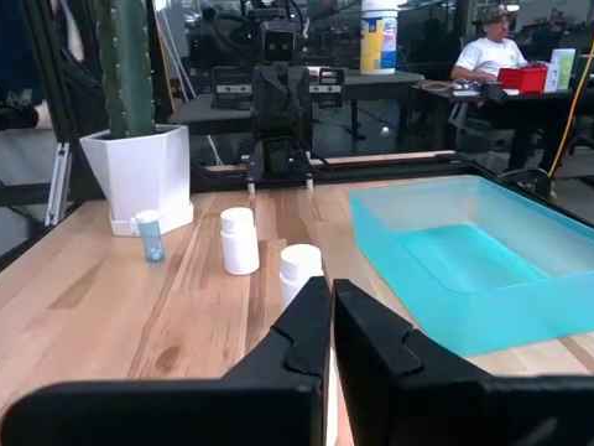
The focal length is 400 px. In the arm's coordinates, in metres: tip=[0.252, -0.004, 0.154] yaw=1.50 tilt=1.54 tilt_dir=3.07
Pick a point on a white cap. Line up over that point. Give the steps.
White cap: at (238, 216)
Spot straight below the gripper: below the picture
Offset right in the picture ≈ -0.084 m
Offset up in the picture ≈ 0.329 m
Picture right, in the arm's axes = (cos(yaw), sin(yaw)) = (cos(1.50), sin(1.50)) = (0.071, 0.997)
Picture up, in the arm's axes = (-sin(yaw), cos(yaw)) = (-0.997, 0.071)
Move = offset right * picture right + offset up * picture up = -0.084 * (0.071, 0.997) + 0.329 * (-0.997, 0.071) = (-0.334, -0.060) m
Target = tip + move = (0.252, -0.004) + (-0.334, -0.060) = (-0.082, -0.064) m
Distance to move = sqrt((-0.334)^2 + (-0.060)^2) = 0.339 m
Lined up before moving (within 0.02 m)? 0.339 >= 0.02, so no
